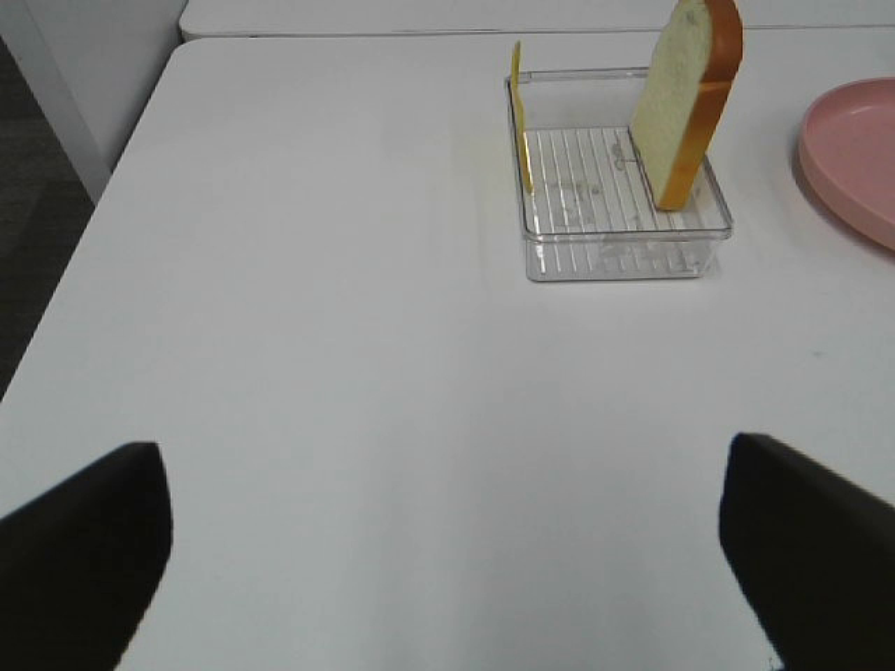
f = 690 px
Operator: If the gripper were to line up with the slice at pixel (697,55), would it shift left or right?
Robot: right
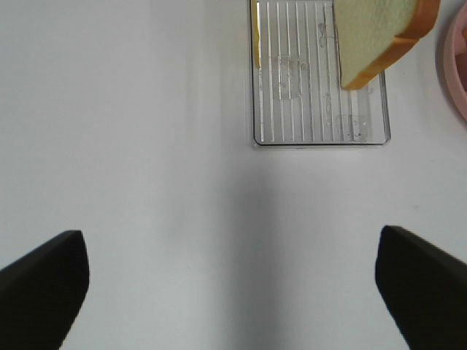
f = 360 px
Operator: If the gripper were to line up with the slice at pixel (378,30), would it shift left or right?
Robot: right
